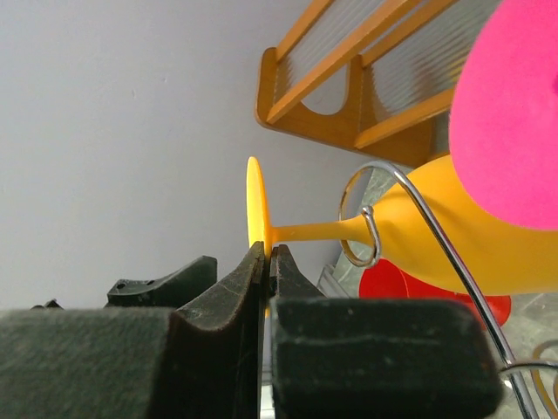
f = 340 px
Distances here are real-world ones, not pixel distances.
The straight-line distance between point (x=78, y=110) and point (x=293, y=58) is 34.1 cm.
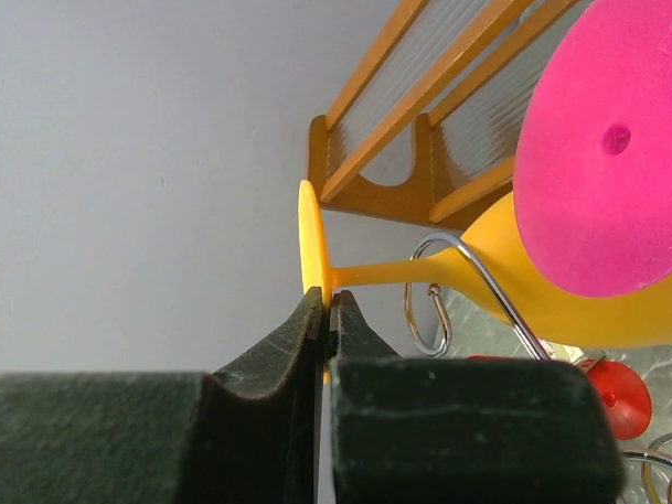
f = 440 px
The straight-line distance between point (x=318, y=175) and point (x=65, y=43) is 34.0 cm.
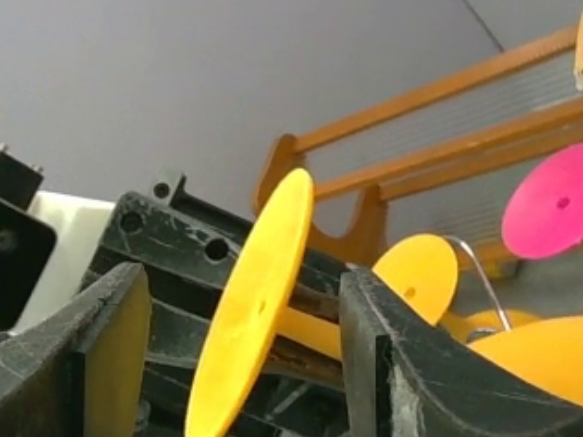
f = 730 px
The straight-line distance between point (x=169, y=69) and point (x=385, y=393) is 76.6 cm.
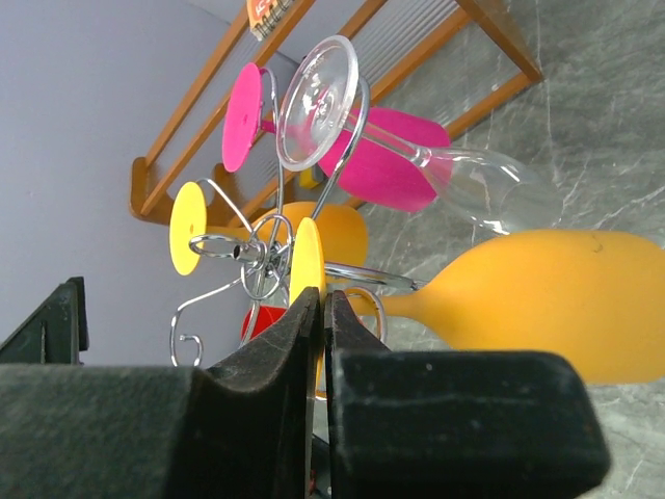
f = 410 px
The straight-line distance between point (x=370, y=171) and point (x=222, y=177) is 45.5 cm.
